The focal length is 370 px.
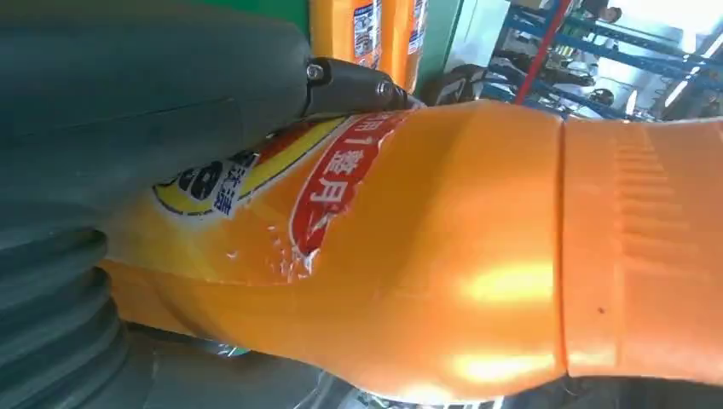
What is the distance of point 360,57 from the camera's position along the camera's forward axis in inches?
14.74

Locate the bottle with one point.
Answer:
(444, 256)
